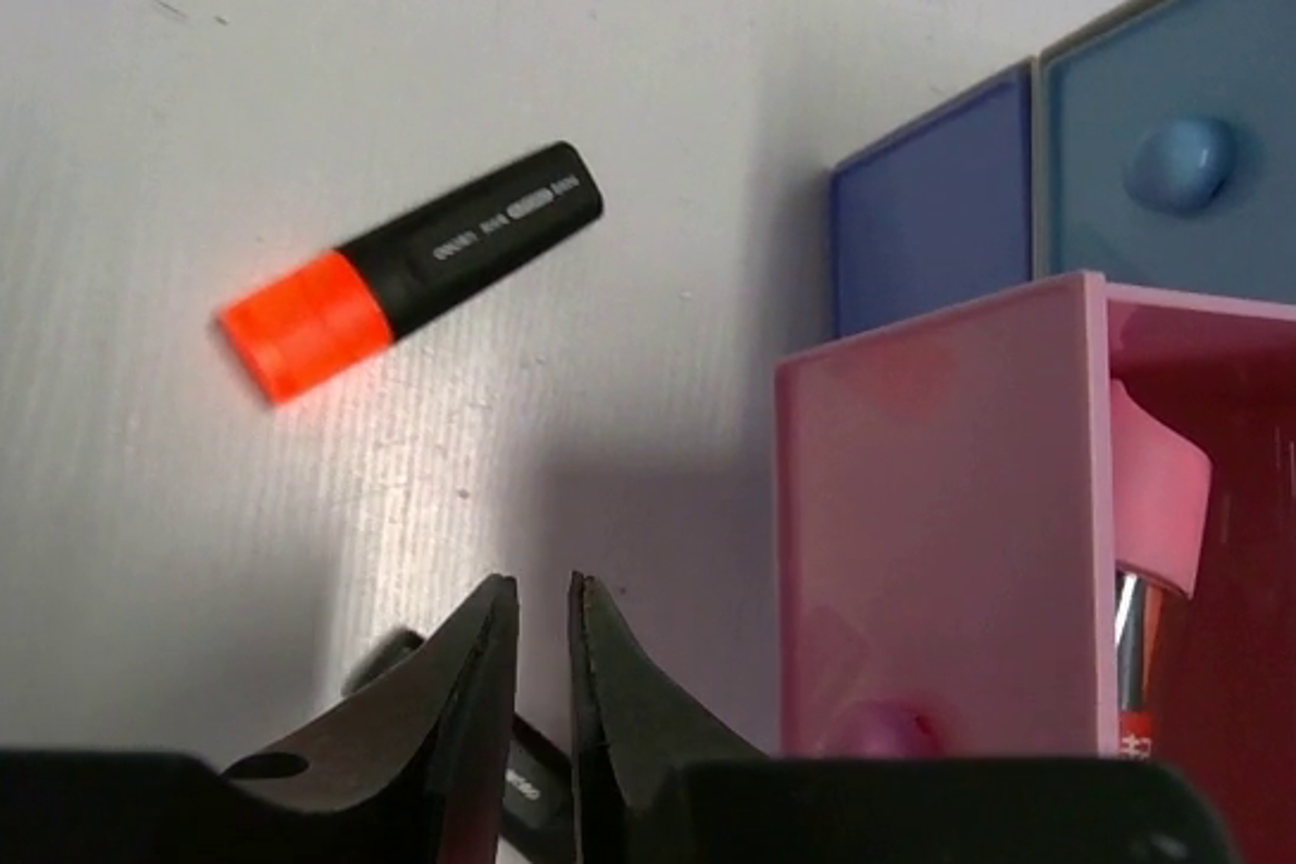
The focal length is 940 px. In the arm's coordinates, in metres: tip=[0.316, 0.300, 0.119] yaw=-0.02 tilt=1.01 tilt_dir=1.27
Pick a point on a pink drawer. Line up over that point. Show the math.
Pink drawer: pixel (932, 536)
Spot straight below the gripper: (394, 583)
Offset right in the image ≈ 0.059 m
Offset up in the image ≈ 0.011 m
Image right, in the arm's axes = (cos(yaw), sin(yaw)) = (cos(-0.02), sin(-0.02)) = (1.000, -0.020)
Image up, in the arm's axes = (-sin(yaw), cos(yaw)) = (0.020, 1.000)
Move = offset right × image right + offset up × image up = 0.059 × (1.000, -0.020) + 0.011 × (0.020, 1.000) = (0.059, 0.010) m
Goal = tip + move = (0.316, 0.300) + (0.059, 0.010) = (0.375, 0.310) m
Distance to move = √(0.059² + 0.010²) = 0.060 m
Lined up already (within 0.02 m)? 0.060 ≥ 0.02, so no
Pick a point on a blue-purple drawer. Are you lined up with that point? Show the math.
Blue-purple drawer: pixel (930, 201)
Spot straight below the gripper: (394, 583)
Offset right in the image ≈ 0.136 m
Offset up in the image ≈ 0.108 m
Image right, in the arm's axes = (cos(yaw), sin(yaw)) = (cos(-0.02), sin(-0.02)) = (1.000, -0.020)
Image up, in the arm's axes = (-sin(yaw), cos(yaw)) = (0.020, 1.000)
Move = offset right × image right + offset up × image up = 0.136 × (1.000, -0.020) + 0.108 × (0.020, 1.000) = (0.138, 0.105) m
Goal = tip + move = (0.316, 0.300) + (0.138, 0.105) = (0.454, 0.405) m
Distance to move = √(0.138² + 0.105²) = 0.173 m
Lined up (within 0.02 m)? 0.173 ≥ 0.02, so no
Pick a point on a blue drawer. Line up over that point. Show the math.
Blue drawer: pixel (1185, 155)
Spot straight below the gripper: (394, 583)
Offset right in the image ≈ 0.126 m
Offset up in the image ≈ 0.089 m
Image right, in the arm's axes = (cos(yaw), sin(yaw)) = (cos(-0.02), sin(-0.02)) = (1.000, -0.020)
Image up, in the arm's axes = (-sin(yaw), cos(yaw)) = (0.020, 1.000)
Move = offset right × image right + offset up × image up = 0.126 × (1.000, -0.020) + 0.089 × (0.020, 1.000) = (0.128, 0.086) m
Goal = tip + move = (0.316, 0.300) + (0.128, 0.086) = (0.444, 0.386) m
Distance to move = √(0.128² + 0.086²) = 0.154 m
Lined up already (within 0.02 m)? 0.154 ≥ 0.02, so no
